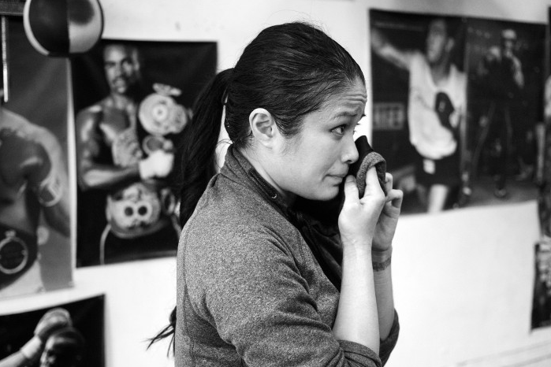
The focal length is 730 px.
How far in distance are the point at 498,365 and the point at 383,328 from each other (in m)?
2.14

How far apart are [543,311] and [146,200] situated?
2174mm

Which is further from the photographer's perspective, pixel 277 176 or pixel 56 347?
pixel 56 347

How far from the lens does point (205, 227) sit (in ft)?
4.03

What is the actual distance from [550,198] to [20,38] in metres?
2.52

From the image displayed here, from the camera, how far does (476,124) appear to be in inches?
124

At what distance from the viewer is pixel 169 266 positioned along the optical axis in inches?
95.4

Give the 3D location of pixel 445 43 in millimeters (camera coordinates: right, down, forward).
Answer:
(709, -582, 3035)

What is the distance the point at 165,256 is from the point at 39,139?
56 centimetres

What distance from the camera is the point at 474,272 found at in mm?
3253

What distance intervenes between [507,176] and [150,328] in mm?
1789

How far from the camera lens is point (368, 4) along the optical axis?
2.81m

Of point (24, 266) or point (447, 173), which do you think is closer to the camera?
point (24, 266)

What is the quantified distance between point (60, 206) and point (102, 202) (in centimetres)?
13

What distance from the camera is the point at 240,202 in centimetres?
125

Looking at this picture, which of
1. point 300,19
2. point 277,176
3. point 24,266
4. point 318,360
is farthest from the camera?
point 300,19

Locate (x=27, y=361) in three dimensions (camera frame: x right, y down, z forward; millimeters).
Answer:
(-723, 522, 2142)

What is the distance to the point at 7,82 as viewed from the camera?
2.06m

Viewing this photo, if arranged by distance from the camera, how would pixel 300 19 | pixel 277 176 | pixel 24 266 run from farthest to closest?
pixel 300 19
pixel 24 266
pixel 277 176

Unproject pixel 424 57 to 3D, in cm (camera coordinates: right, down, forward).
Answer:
(61, -51, 297)

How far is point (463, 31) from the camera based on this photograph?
308 cm

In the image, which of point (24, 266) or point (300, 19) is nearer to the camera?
point (24, 266)

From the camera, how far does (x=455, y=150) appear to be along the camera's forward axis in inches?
121
